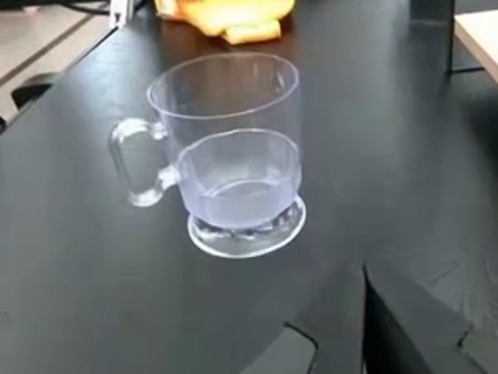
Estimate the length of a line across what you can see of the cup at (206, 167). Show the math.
Real size ≈ 10.1 cm
Edge pixels: (201, 58), (211, 252)
Apparent size = √((211 − 201)² + (252 − 58)²) = 194 px
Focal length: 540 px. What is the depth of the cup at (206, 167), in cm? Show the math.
Depth = focal length × real size ÷ apparent size = 540 × 10.1 ÷ 194 = 28.1 cm
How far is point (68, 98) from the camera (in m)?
0.443
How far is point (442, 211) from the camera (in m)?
0.292
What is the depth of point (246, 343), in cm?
23.0
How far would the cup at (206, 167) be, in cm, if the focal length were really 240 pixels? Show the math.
Depth = focal length × real size ÷ apparent size = 240 × 10.1 ÷ 194 = 12.5 cm
